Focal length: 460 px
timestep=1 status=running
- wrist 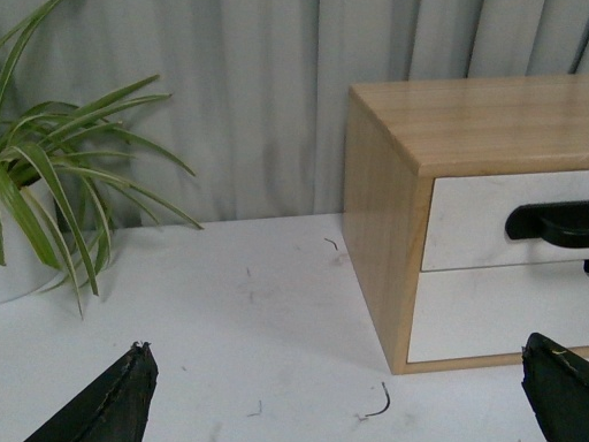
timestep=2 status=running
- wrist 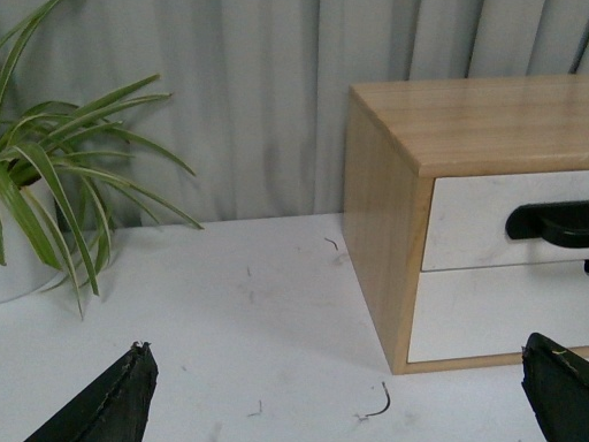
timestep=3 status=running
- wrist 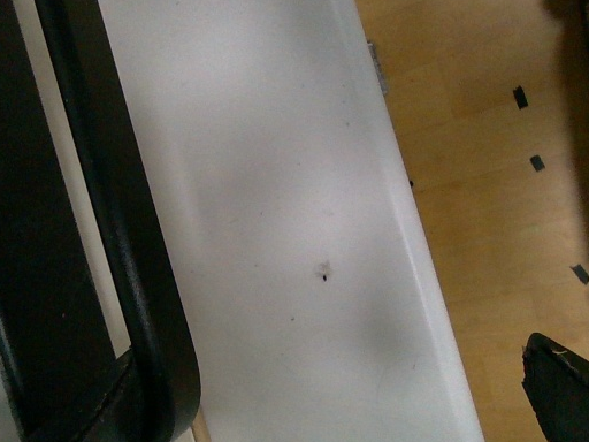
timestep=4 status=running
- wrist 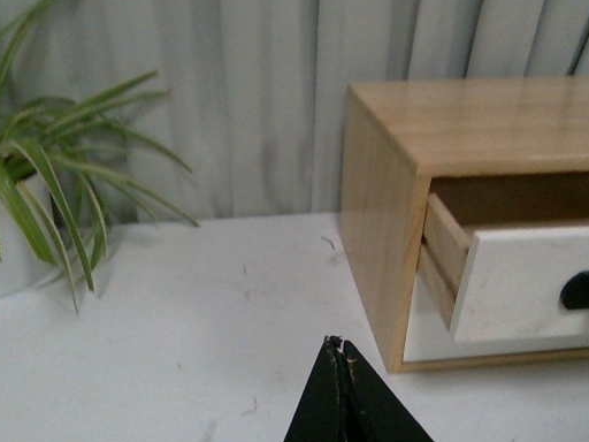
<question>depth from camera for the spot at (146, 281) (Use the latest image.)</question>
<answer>Maybe 20.9 in.</answer>
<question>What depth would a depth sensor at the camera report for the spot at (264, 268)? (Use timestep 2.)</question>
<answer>Its depth is about 22.1 in.</answer>
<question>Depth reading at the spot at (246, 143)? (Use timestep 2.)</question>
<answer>That's 23.7 in.</answer>
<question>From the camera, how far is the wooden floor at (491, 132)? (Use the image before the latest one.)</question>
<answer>Estimated at 35.1 in.</answer>
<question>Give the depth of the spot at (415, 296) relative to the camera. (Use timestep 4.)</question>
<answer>Somewhere near 14.6 in.</answer>
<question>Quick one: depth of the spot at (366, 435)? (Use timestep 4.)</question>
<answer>Around 2.8 in.</answer>
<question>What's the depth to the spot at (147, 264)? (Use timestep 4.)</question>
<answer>I'd say 22.1 in.</answer>
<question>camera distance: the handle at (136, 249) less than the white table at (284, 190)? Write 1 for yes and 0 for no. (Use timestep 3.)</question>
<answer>1</answer>
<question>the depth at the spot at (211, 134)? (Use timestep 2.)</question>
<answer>Estimated at 23.2 in.</answer>
